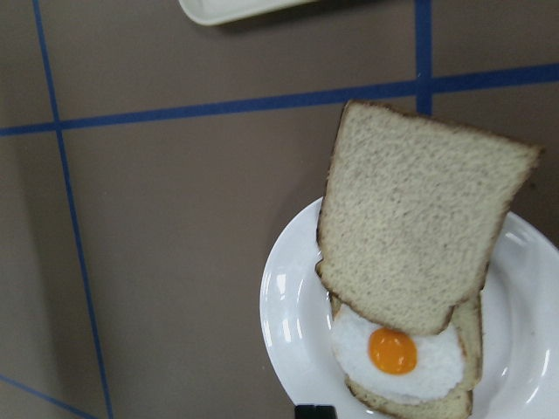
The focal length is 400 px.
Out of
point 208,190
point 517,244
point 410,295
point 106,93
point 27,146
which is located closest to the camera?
point 517,244

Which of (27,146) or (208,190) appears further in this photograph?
(27,146)

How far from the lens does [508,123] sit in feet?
0.813

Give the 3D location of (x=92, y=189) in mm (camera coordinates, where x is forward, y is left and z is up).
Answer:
(457, 213, 21)

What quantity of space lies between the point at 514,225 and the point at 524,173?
3.5cm

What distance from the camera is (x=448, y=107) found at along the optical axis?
26.2 cm

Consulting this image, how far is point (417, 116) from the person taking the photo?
8.88 inches

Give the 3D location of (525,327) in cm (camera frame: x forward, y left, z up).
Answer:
(25.5, -15.5, -7.6)

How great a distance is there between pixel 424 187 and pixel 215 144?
195mm

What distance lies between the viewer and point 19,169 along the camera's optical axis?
0.520 m

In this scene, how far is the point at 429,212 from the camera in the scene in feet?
0.768

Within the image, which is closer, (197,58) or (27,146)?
(197,58)

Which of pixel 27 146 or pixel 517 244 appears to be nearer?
pixel 517 244

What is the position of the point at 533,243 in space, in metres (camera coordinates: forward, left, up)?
(0.225, -0.141, -0.019)

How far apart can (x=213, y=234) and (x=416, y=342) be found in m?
0.202

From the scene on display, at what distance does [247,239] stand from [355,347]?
13.1 centimetres

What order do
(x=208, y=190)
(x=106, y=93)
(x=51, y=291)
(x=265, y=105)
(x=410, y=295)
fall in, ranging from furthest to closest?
(x=51, y=291), (x=106, y=93), (x=208, y=190), (x=265, y=105), (x=410, y=295)

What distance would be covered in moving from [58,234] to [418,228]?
1.484 ft

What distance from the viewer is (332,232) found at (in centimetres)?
27.0

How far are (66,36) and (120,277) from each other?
26.7 cm

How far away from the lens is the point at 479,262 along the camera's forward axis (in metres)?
0.226

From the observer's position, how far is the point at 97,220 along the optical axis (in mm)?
465

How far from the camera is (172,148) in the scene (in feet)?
1.263
